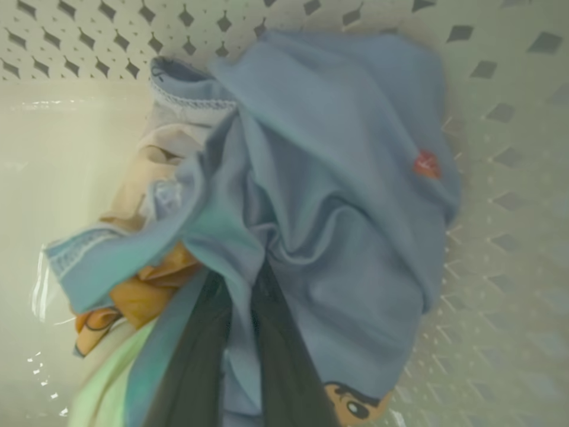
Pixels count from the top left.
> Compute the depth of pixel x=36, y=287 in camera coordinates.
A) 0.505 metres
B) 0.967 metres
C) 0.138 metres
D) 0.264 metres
C
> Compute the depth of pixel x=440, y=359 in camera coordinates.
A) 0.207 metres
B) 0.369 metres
A
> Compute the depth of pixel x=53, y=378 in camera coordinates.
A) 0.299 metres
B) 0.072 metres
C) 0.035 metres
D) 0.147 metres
D
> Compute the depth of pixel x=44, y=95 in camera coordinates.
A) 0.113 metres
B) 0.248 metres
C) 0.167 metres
A
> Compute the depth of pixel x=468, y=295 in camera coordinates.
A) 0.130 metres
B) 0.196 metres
B
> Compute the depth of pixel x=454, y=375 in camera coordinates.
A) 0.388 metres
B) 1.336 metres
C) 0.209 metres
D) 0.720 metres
C
